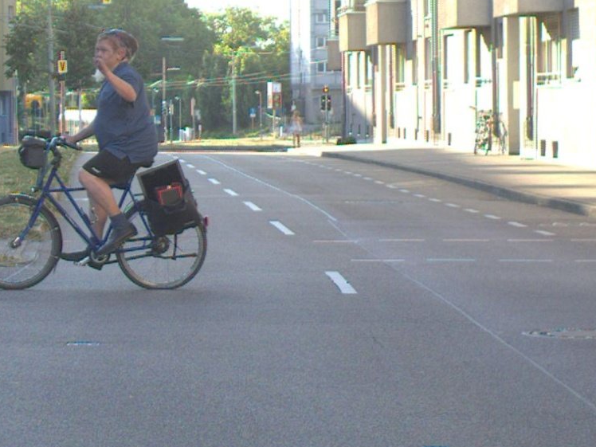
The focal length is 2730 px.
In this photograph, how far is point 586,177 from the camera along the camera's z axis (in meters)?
46.0

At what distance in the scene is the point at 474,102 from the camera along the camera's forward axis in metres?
71.9

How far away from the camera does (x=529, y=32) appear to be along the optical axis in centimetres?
6160

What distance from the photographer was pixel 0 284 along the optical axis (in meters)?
21.9

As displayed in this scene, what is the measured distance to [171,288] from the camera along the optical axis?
841 inches

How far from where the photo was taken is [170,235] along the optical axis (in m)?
21.1
